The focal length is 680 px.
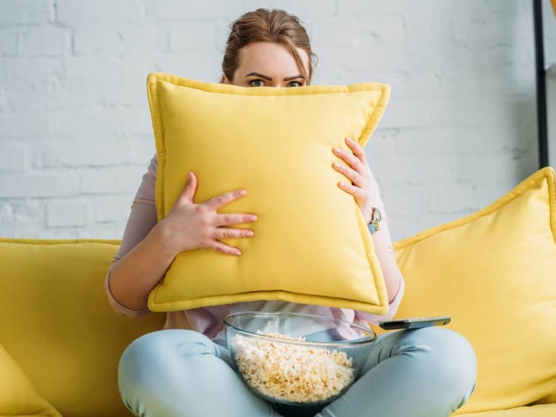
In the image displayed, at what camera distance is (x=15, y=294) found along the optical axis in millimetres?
1287

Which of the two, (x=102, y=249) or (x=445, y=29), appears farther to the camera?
(x=445, y=29)

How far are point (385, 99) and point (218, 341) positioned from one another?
498 millimetres

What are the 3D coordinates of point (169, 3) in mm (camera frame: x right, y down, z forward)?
(-313, -594, 1954)

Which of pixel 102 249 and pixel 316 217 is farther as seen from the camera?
pixel 102 249

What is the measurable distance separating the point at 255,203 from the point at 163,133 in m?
0.23

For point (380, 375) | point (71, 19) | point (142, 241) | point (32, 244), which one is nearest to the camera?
point (380, 375)

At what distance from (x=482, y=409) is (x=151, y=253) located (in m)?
0.65

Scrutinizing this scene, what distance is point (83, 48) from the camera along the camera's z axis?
6.32 feet

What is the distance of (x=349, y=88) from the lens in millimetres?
1144

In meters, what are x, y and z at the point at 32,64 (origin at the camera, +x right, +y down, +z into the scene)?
(-0.70, -0.41, 1.91)

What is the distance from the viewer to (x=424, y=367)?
0.93m

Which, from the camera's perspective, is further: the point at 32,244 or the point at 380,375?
the point at 32,244

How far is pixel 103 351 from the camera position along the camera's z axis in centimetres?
126

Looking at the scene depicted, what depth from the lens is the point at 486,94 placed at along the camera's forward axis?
6.60 ft

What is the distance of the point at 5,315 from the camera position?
127 centimetres

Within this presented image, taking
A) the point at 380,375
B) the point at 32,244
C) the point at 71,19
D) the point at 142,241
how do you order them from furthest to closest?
1. the point at 71,19
2. the point at 32,244
3. the point at 142,241
4. the point at 380,375

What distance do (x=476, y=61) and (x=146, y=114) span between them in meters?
0.98

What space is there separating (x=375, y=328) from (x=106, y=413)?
53 cm

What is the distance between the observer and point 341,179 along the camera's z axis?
109 cm

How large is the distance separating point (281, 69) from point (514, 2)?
41.1 inches

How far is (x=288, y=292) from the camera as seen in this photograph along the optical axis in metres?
1.06

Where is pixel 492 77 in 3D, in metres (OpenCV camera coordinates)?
(0.63, -0.39, 2.02)
